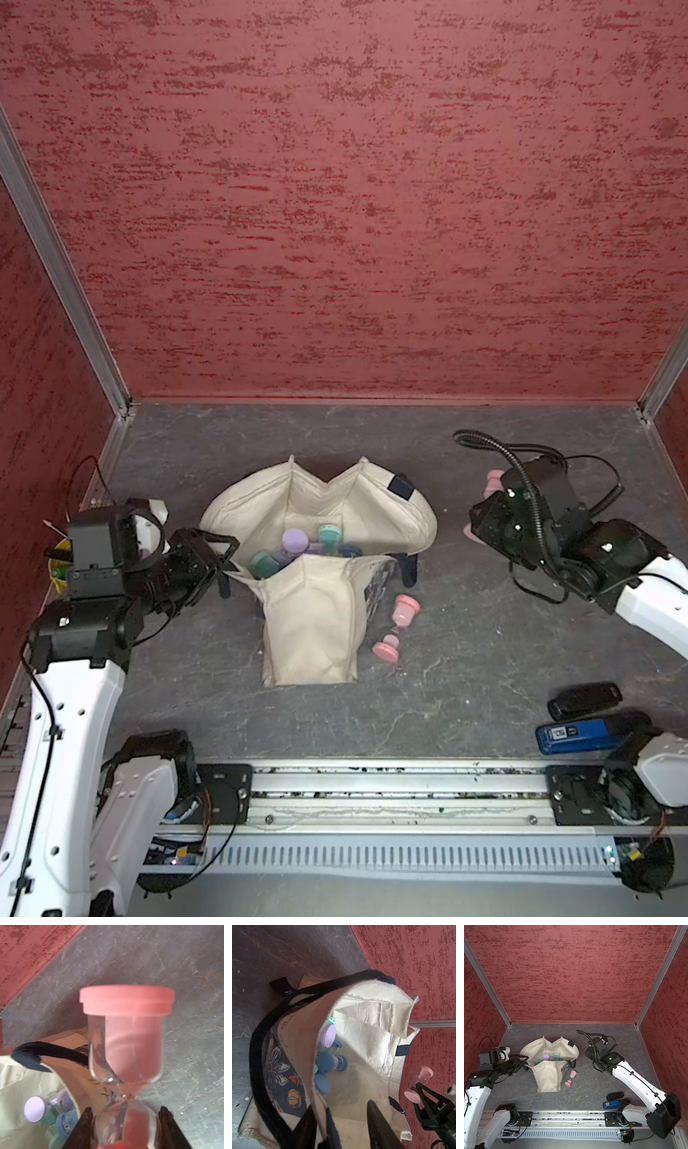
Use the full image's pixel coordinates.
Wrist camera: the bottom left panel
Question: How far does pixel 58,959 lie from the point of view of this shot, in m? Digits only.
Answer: 0.519

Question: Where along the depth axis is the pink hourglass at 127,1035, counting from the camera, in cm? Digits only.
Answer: 7.1

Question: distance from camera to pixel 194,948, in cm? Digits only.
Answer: 27.1

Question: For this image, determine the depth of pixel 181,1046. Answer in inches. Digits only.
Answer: 10.8

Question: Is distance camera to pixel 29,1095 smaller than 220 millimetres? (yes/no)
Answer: No

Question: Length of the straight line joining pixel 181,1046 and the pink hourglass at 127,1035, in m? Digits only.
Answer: 0.234

